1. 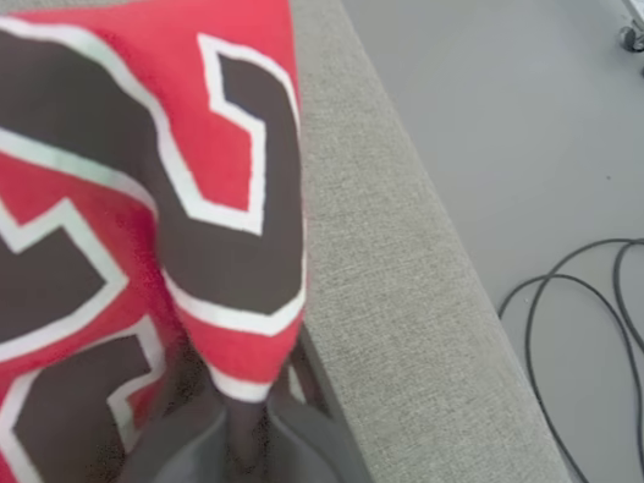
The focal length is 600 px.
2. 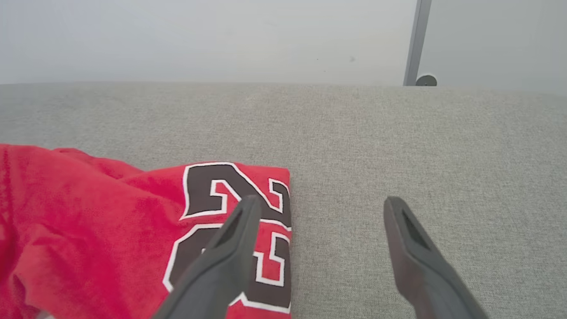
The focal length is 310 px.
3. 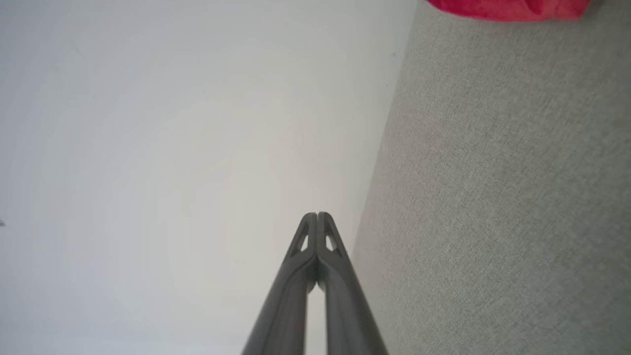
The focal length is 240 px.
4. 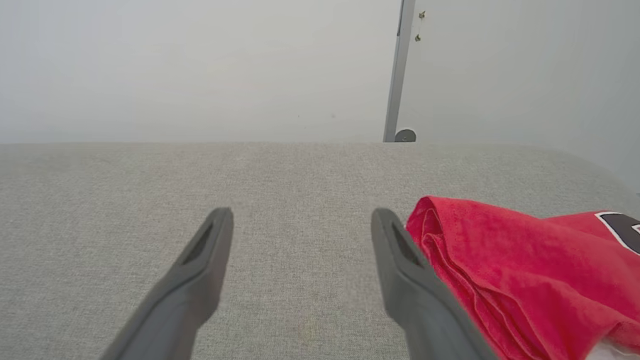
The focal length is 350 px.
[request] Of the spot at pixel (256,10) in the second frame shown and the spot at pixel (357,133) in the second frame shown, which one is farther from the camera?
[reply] spot at pixel (256,10) in the second frame shown
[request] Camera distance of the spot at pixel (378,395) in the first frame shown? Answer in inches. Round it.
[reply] 7
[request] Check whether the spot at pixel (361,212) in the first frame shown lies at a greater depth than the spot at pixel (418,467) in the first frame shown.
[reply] yep
